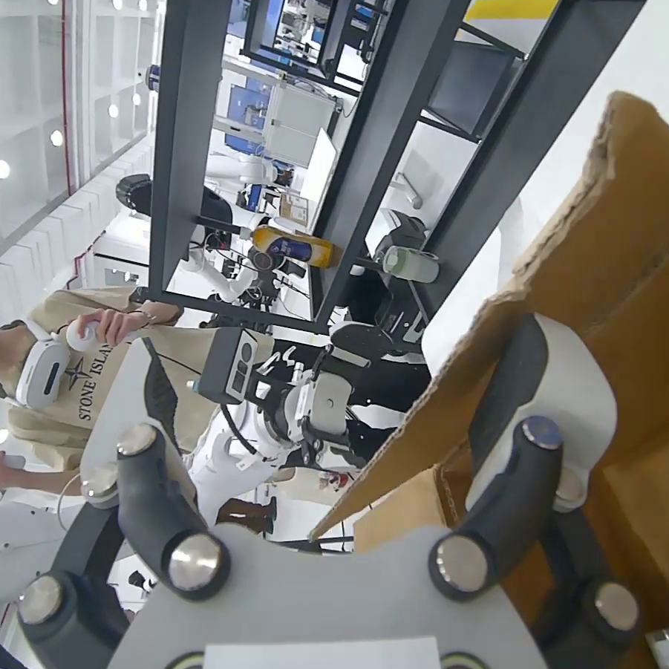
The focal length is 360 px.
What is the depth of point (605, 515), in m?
0.28
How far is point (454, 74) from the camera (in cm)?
139.7
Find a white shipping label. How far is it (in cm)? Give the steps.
Pixel: (374, 665)
Edge pixels: (203, 665), (440, 665)
Size in the image = 440 - 203 = 237 px
Real size ~ 3.4 cm
Distance from the camera = focal length * real size / size in the image = 360 * 3.4 / 237 = 5.2 cm
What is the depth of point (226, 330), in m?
0.33
